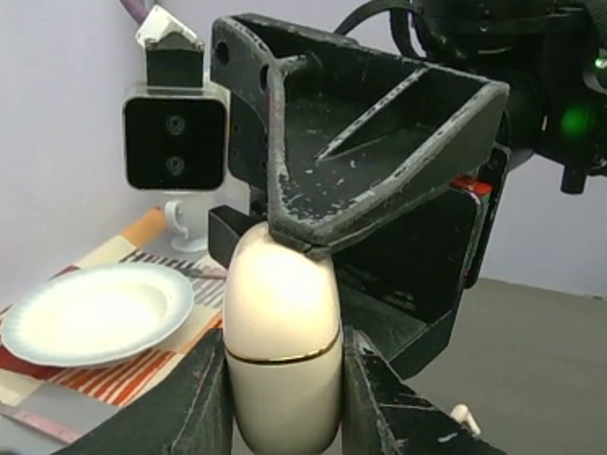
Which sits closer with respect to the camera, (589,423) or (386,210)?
(386,210)

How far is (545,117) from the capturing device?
28.1cm

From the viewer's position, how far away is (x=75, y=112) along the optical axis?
850 mm

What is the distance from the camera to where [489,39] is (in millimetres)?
250

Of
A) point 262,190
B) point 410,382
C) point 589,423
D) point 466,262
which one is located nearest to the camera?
point 466,262

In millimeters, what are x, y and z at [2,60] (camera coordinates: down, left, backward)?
(-195, 353, -741)

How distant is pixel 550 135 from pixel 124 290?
584 millimetres

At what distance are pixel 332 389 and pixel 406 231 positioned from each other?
3.57 inches

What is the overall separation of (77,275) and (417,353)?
2.128ft

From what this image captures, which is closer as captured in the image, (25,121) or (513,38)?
(513,38)

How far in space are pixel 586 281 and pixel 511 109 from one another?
0.62m

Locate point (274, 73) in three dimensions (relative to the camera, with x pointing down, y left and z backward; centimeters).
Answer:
(-4.3, 0.8, -18.1)

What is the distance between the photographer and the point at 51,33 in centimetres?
79.8

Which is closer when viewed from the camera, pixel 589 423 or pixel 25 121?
pixel 589 423

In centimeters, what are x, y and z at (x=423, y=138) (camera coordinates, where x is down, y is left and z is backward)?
(-2.3, -3.1, -16.9)

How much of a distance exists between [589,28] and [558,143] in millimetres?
48

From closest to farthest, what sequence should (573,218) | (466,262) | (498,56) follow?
(466,262)
(498,56)
(573,218)

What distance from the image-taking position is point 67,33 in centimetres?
82.2

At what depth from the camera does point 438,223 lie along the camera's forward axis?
193 mm

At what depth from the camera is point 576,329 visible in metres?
0.68

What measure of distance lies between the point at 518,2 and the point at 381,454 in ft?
0.68

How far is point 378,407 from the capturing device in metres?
0.10

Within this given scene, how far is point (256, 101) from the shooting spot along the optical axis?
7.61 inches
